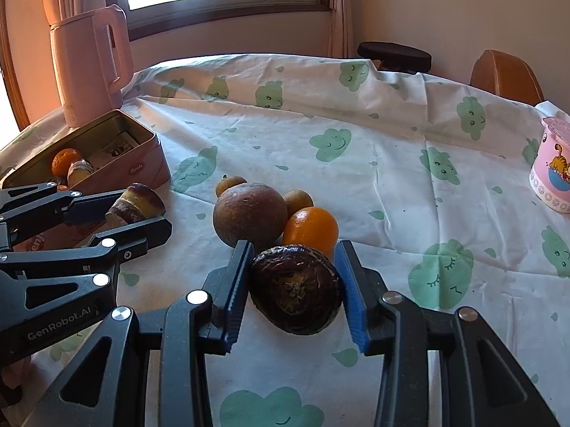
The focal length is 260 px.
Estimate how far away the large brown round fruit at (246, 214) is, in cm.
16.2
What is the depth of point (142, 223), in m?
0.129
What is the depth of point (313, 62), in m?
0.359
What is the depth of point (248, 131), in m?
0.309
